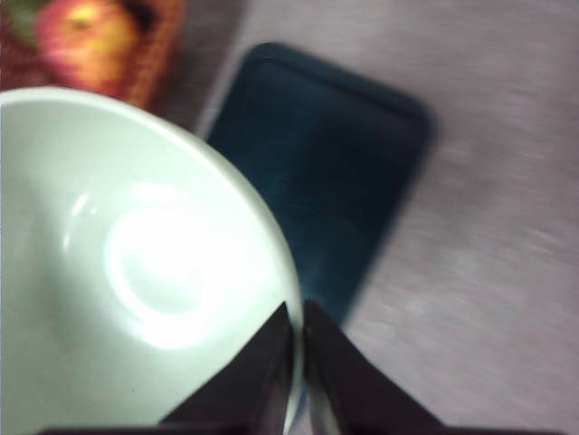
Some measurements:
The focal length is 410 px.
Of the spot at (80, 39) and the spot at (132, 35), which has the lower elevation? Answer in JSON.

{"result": "spot at (132, 35)"}

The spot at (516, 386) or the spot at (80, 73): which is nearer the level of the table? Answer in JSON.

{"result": "spot at (516, 386)"}

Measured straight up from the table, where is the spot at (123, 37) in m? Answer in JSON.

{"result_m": 0.056}

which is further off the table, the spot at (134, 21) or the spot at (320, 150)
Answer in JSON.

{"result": "spot at (134, 21)"}

